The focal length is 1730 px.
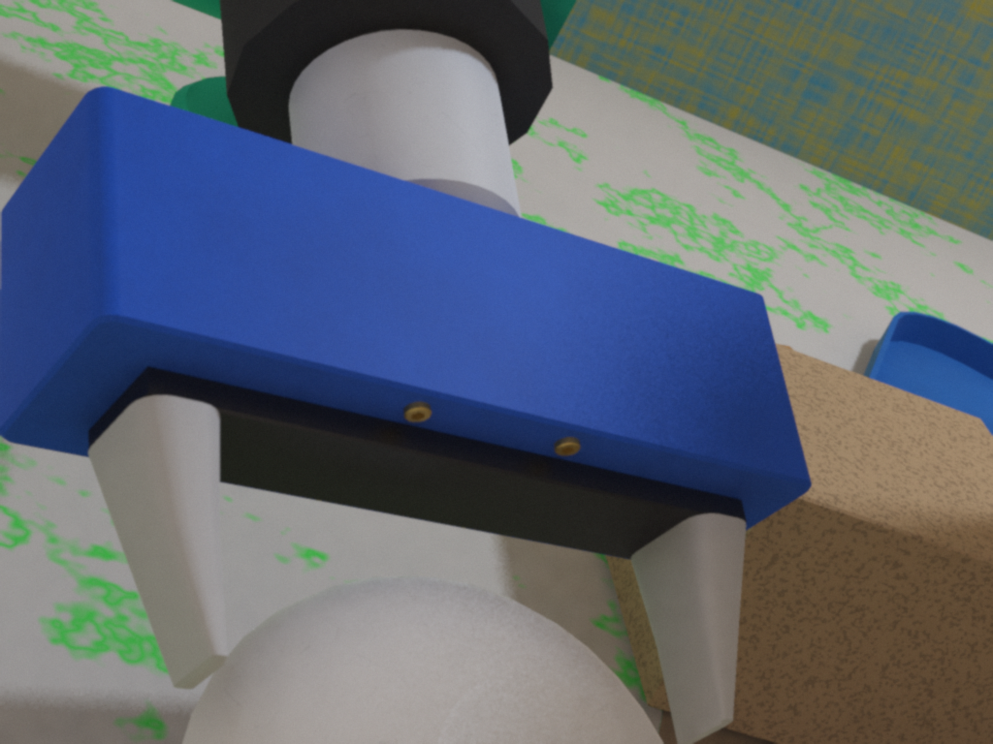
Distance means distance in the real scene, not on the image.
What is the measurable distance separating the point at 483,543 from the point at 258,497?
0.072 meters

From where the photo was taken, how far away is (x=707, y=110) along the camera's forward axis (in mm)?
1081

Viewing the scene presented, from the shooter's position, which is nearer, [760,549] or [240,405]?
[240,405]

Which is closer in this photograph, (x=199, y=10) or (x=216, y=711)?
(x=216, y=711)

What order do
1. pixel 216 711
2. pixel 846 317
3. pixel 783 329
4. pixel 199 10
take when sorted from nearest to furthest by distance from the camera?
1. pixel 216 711
2. pixel 199 10
3. pixel 783 329
4. pixel 846 317

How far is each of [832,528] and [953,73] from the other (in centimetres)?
69.1

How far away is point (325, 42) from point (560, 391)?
9.2cm

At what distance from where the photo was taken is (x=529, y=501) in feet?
1.089

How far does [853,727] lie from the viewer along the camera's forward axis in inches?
19.26

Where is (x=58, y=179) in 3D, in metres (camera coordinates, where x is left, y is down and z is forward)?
(0.075, -0.033, 0.297)

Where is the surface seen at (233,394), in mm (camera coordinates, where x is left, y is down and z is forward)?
(44, 4, 291)

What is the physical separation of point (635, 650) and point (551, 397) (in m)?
0.192

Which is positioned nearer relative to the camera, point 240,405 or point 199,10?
point 240,405

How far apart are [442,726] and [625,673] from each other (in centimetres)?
22.0

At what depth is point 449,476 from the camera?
1.045 feet

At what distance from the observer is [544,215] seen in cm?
79.9

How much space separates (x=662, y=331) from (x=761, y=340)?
0.030 meters

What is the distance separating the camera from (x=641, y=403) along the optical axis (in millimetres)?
337

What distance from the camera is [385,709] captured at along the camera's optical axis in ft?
0.907

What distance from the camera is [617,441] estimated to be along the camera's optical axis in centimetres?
32.9

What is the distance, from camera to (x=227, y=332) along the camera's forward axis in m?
0.283

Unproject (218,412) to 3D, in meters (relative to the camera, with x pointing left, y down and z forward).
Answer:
(0.046, 0.007, 0.287)

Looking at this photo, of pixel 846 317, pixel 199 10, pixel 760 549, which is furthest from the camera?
pixel 846 317
